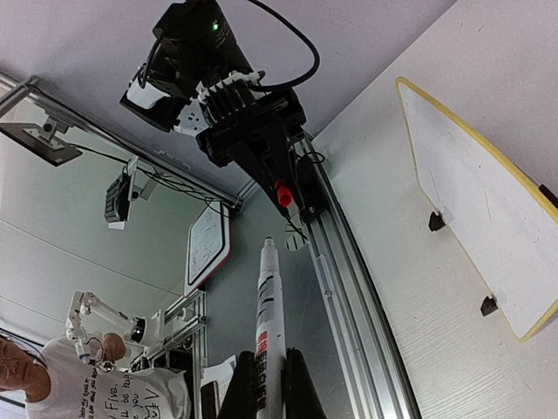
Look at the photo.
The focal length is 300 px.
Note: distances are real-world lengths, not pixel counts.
* **est. distance point (x=322, y=332) to point (x=389, y=361):** 15 centimeters.
* **lens-to-point (x=125, y=44) distance:** 58 centimeters.
* **Euclidean distance point (x=426, y=379) to point (x=266, y=356):** 38 centimeters.
* **point (x=266, y=356) range from camera:** 9 centimeters.
* **depth at point (x=426, y=379):** 33 centimeters.
